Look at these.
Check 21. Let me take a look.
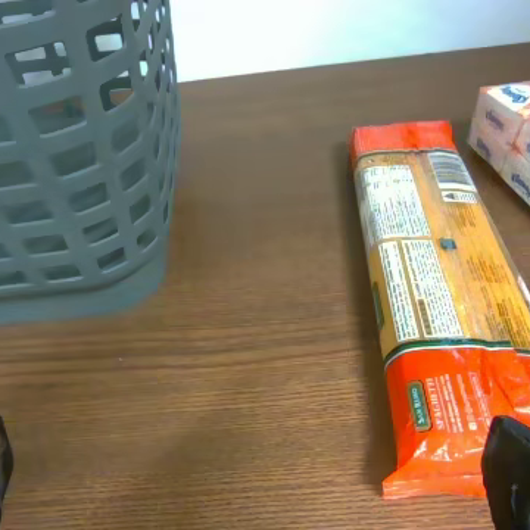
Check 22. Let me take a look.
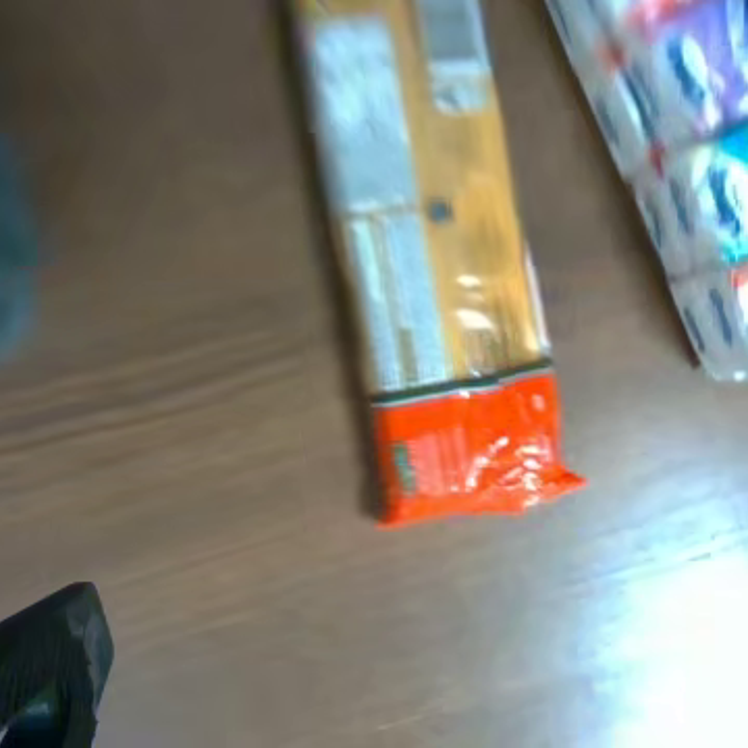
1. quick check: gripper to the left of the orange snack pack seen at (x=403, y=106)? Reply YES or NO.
NO
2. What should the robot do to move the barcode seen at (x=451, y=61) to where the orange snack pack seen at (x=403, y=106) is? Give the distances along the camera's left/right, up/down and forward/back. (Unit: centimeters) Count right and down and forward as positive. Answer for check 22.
(-2.1, 2.1, -0.3)
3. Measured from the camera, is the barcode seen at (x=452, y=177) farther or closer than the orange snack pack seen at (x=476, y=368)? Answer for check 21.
farther
